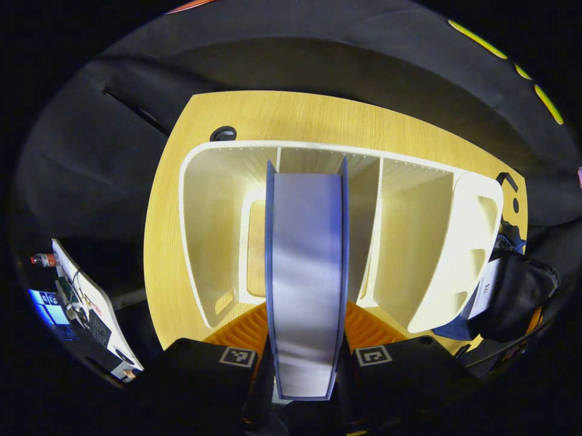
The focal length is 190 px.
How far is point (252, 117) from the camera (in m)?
0.308
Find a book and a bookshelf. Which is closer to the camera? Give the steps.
Book: at (305, 285), depth ≈ 10.0 cm
Bookshelf: at (451, 242), depth ≈ 14.3 cm
Depths: 10.0 < 14.3
Closer: book
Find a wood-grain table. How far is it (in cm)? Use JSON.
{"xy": [305, 117], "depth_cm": 31.1}
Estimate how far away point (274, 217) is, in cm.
10.4
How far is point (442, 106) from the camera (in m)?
0.232
